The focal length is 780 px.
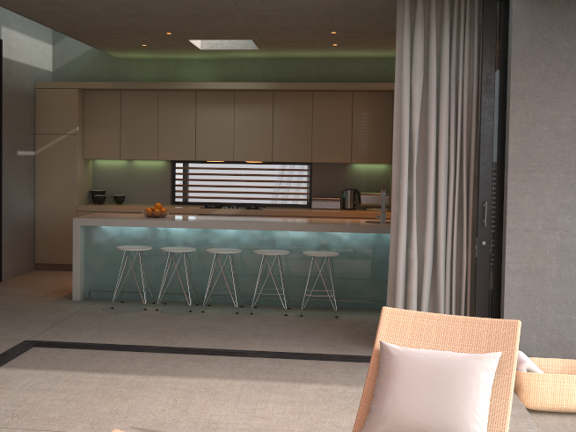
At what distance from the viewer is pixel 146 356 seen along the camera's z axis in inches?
244

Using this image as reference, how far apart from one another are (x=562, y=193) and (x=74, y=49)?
7493 millimetres

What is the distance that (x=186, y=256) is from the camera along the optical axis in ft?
26.6

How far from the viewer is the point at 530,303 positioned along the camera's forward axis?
5.89 meters

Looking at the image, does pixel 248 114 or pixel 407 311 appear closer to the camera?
pixel 407 311

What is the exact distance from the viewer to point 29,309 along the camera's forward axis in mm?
7864

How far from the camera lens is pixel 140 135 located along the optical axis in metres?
10.5

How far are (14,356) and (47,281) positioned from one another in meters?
3.71

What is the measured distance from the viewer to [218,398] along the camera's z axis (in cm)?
520

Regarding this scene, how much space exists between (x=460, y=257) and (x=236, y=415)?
247 cm

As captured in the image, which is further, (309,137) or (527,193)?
(309,137)

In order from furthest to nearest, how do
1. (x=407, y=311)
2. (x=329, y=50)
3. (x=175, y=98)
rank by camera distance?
1. (x=175, y=98)
2. (x=329, y=50)
3. (x=407, y=311)

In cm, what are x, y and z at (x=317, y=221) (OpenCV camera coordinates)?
(31, 6, 852)

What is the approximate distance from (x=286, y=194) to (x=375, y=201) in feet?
4.17

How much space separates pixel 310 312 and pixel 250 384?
256cm

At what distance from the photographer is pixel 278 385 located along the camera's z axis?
5.52 metres

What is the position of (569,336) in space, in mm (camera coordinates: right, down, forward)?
(2074, 887, 5884)

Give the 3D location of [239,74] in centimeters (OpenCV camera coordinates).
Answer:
(-67, -197, 1073)

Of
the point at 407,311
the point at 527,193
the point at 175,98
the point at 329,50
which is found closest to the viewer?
the point at 407,311

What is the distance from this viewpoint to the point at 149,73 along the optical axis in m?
10.8

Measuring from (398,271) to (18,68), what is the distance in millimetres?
6028

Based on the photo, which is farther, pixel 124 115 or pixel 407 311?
pixel 124 115

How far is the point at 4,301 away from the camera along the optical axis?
825 cm
